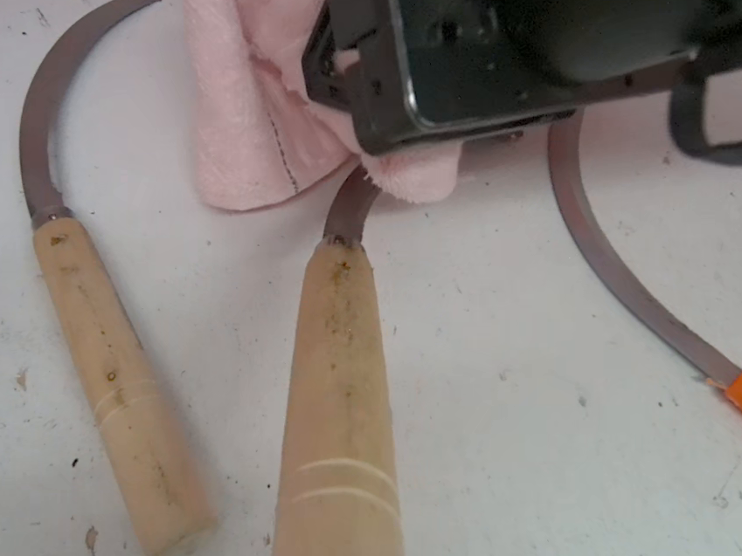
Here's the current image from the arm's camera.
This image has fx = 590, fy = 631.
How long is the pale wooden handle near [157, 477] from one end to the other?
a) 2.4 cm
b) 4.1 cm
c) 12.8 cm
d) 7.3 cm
c
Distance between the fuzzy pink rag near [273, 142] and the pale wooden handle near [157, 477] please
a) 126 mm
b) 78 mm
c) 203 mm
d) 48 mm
a
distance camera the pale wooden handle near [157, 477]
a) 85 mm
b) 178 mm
b
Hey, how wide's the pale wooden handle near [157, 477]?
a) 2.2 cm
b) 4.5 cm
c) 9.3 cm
a
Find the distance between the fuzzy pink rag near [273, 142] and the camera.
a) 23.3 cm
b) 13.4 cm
a
